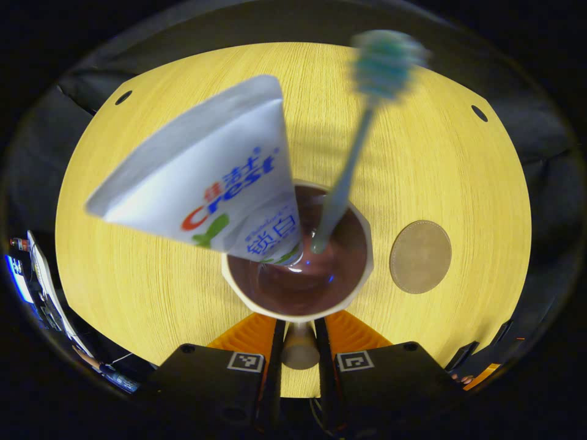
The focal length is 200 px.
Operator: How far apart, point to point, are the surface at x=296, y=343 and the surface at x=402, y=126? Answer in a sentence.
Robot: It's about 12.5 in.
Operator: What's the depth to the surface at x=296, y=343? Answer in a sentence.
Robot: The camera is 3.0 in from the surface at x=296, y=343.
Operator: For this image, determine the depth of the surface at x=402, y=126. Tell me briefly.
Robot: Maybe 9.0 in.
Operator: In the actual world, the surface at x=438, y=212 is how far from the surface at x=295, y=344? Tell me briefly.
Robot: Just about 10.1 in.
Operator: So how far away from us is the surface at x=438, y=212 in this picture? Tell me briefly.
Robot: 8.5 in or so.
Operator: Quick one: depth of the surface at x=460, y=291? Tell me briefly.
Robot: 8.0 in from the camera.
